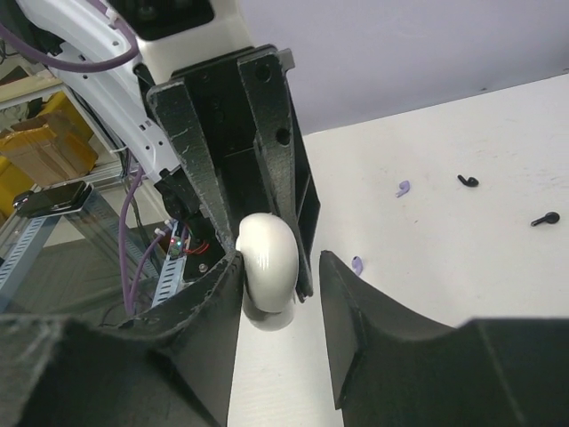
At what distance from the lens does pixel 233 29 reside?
0.178 meters

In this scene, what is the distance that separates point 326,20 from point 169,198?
45.1 cm

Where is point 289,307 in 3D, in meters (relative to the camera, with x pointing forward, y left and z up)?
(0.152, -0.002, -0.040)

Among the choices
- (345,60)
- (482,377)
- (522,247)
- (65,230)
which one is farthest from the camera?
(65,230)

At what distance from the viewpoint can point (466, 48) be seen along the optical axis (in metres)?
0.690

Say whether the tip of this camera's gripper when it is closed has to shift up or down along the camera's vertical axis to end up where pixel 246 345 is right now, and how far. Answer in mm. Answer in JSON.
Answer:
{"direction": "down", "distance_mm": 143}

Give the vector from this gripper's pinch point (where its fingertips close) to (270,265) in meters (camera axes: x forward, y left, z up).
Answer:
(-0.007, 0.005, -0.003)

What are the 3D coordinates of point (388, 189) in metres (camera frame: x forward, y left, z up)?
(0.553, -0.164, 0.042)

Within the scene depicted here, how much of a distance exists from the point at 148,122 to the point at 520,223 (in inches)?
19.95

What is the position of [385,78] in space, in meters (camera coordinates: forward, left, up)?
(0.732, -0.212, 0.292)

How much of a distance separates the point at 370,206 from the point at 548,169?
0.262 m

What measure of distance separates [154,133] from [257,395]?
1.139 feet

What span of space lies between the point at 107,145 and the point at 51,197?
17.4cm

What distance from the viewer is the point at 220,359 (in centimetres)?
9.1

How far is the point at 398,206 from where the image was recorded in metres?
0.523

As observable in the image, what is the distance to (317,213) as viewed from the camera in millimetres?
222

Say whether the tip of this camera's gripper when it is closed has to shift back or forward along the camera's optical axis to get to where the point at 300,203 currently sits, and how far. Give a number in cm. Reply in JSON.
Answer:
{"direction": "forward", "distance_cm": 4.2}

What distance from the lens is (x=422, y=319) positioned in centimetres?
7.8

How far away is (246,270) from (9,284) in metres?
0.697

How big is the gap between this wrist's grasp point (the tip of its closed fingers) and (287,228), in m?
0.014

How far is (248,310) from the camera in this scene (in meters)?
0.150

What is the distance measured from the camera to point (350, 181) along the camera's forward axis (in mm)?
588

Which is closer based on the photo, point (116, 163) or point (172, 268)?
point (172, 268)

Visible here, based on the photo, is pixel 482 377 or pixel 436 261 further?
pixel 436 261

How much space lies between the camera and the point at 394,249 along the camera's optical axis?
0.472 m

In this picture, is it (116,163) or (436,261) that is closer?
(436,261)

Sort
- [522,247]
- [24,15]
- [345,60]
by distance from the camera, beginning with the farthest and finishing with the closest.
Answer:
1. [345,60]
2. [522,247]
3. [24,15]
